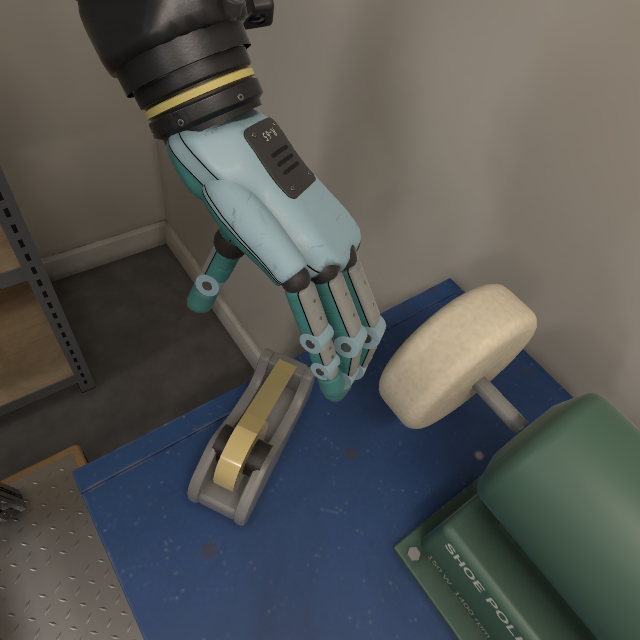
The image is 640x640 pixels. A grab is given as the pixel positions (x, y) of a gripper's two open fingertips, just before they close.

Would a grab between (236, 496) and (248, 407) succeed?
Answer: No

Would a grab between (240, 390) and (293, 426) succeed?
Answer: Yes

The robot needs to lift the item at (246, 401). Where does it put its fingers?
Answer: [[219, 408], [293, 443]]

